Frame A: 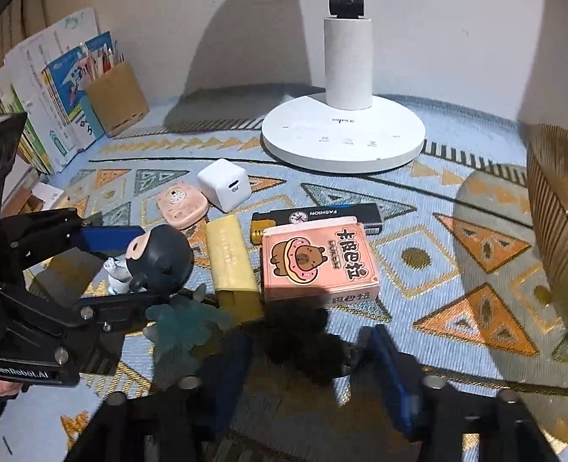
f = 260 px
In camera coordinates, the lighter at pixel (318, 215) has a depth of 6.3 in.
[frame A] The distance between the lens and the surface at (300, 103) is 10.6 in.
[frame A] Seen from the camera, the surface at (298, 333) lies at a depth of 4.6 in.
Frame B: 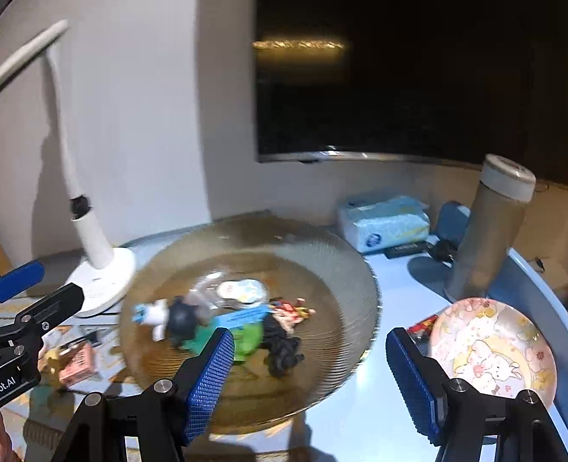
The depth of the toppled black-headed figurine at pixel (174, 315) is 10.3 in.
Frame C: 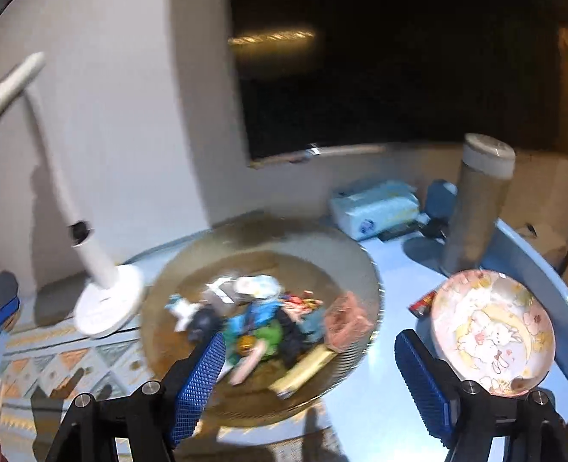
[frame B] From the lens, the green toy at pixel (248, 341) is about 9.4 in away.
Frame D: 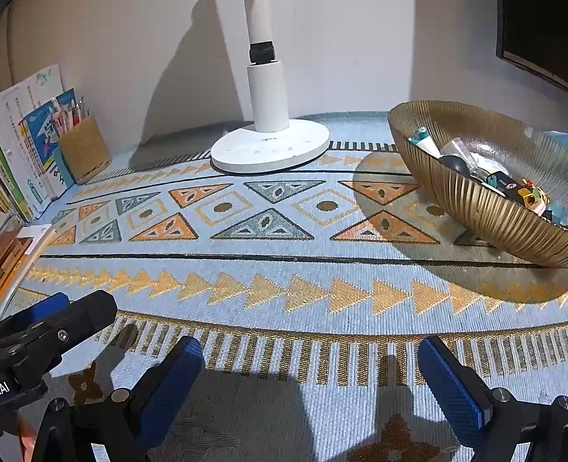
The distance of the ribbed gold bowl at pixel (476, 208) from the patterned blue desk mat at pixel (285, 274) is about 5.2 in.
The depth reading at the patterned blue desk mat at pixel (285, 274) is 7.0 in.
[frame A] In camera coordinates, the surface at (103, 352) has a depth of 5.1 in.
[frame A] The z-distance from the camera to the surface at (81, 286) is 6.6 in.
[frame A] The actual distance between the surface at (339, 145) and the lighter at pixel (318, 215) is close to 3.0 in.
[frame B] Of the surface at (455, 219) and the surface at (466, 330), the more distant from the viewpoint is the surface at (455, 219).
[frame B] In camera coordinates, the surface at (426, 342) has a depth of 10.1 in.
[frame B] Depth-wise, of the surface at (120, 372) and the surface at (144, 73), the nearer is the surface at (120, 372).
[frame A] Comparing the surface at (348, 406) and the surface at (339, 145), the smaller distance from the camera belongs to the surface at (348, 406).
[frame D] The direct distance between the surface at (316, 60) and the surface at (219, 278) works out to 13.6 in.
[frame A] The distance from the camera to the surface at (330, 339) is 4.4 in.
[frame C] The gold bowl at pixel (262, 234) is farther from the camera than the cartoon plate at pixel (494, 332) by 5.5 in.
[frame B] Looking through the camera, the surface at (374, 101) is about 10.6 in away.
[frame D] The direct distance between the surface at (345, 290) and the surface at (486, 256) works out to 4.8 in.
